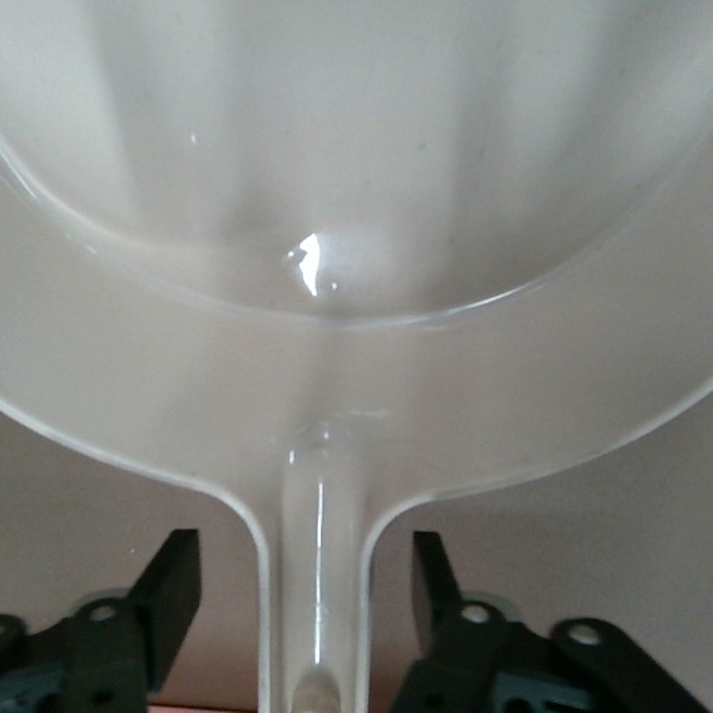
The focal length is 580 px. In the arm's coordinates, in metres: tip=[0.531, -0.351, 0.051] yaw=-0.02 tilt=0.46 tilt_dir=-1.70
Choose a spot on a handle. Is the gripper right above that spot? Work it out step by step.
Handle: at (315, 594)
Where the gripper would land: (304, 580)
Offset right in the image ≈ 0.005 m
Offset up in the image ≈ 0.016 m (as if seen from straight overhead; perspective puts the point's pixel below the landing spot)
Image right, in the arm's axes = (cos(yaw), sin(yaw)) = (cos(-0.02), sin(-0.02)) = (1.000, -0.020)
Image up, in the arm's axes = (-sin(yaw), cos(yaw)) = (0.020, 1.000)
Move = offset right × image right + offset up × image up = 0.005 × (1.000, -0.020) + 0.016 × (0.020, 1.000) = (0.005, 0.016) m
New position = tip + move = (0.531, -0.351) + (0.005, 0.016) = (0.536, -0.335) m
Distance to move = √(0.005² + 0.016²) = 0.017 m
Lined up (within 0.02 m)? 0.017 < 0.02, so yes
